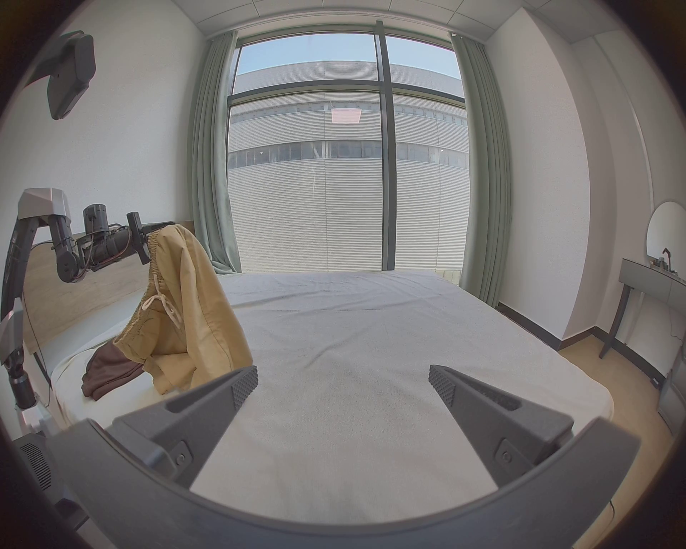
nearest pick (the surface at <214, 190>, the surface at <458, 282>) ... The surface at <214, 190>
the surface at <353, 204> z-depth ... 1.5 meters
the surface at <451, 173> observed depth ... 1.3 meters
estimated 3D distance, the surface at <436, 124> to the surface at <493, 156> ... 0.6 meters
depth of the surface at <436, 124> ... 1.2 meters
